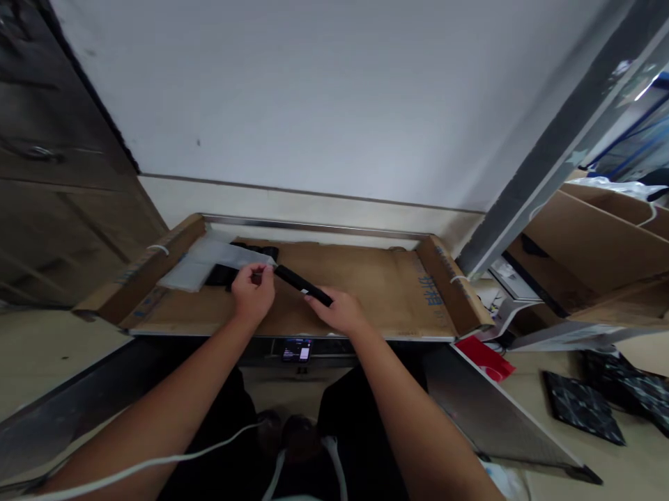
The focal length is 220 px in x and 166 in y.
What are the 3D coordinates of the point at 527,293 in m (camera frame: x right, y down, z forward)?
(0.473, 0.141, 0.509)

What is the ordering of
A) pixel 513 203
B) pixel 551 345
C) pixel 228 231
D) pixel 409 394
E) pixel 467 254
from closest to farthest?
pixel 409 394 → pixel 513 203 → pixel 467 254 → pixel 228 231 → pixel 551 345

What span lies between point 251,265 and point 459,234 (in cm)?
58.3

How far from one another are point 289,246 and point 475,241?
46.8cm

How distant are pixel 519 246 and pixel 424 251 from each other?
0.849 feet

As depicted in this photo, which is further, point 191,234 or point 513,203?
point 191,234

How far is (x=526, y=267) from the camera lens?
0.545 m

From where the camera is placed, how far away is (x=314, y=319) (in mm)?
438

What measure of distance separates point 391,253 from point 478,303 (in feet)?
0.965

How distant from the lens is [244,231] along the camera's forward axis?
648 mm

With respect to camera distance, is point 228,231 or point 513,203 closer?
point 513,203

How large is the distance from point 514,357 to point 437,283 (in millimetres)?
1059

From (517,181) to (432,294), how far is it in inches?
13.87

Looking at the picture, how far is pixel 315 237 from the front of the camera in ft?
2.172

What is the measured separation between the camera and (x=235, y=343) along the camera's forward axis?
1.124ft

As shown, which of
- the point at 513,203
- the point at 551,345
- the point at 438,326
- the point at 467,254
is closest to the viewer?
the point at 513,203

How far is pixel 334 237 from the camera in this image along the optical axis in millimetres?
667

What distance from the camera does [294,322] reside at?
0.434 metres

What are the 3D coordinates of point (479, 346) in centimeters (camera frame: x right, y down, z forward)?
(53.9, 47.3, 78.9)

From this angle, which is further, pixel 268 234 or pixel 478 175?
pixel 268 234

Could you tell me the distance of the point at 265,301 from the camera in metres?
0.395

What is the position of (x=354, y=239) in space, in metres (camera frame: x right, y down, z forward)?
(0.064, -0.046, 0.671)

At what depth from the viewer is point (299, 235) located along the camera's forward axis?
65.8 centimetres
